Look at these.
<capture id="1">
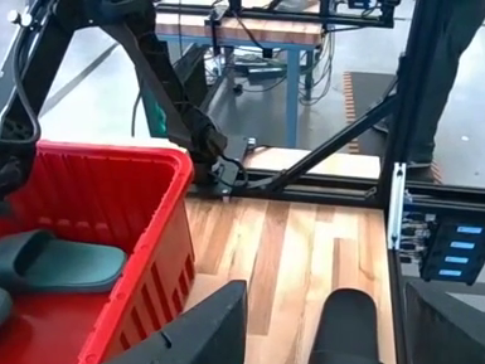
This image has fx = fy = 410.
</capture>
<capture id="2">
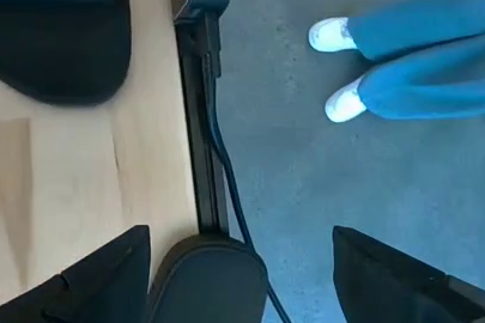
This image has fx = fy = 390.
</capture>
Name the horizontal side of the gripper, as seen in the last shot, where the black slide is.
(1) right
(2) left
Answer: 2
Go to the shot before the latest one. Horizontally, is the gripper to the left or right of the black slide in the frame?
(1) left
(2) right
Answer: 1
